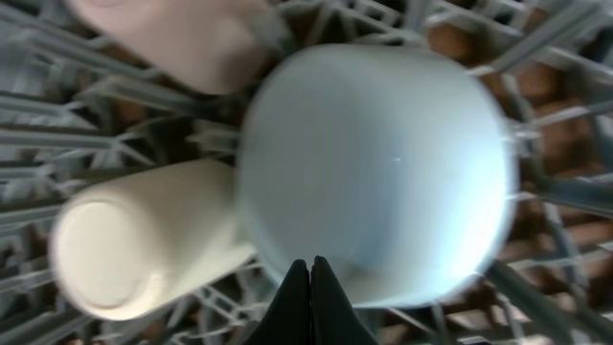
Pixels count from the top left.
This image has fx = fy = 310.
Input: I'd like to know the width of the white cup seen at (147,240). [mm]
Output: 56
